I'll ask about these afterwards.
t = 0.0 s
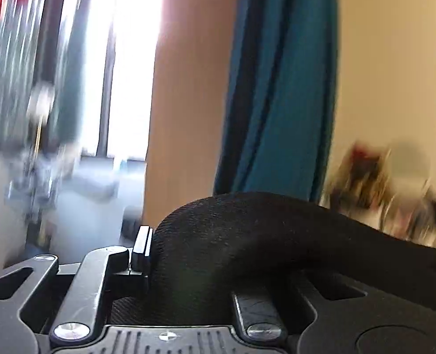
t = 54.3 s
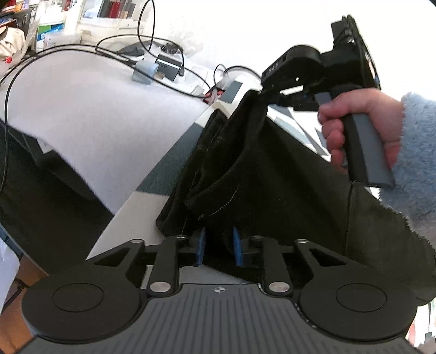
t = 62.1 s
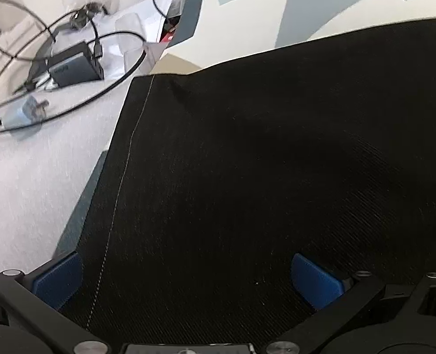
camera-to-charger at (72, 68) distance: 358 mm
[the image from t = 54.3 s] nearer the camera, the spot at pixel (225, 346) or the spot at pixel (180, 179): The spot at pixel (225, 346)
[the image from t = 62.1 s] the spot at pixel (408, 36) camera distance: 186 mm
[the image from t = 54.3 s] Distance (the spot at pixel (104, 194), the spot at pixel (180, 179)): 72 mm
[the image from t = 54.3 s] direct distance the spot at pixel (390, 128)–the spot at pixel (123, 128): 251 mm
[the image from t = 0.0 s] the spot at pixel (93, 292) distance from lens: 74 mm
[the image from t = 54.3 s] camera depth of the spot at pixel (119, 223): 134 mm
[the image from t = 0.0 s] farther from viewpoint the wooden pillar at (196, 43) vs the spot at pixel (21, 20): The spot at pixel (21, 20)
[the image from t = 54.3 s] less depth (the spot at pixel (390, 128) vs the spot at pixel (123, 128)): The spot at pixel (390, 128)
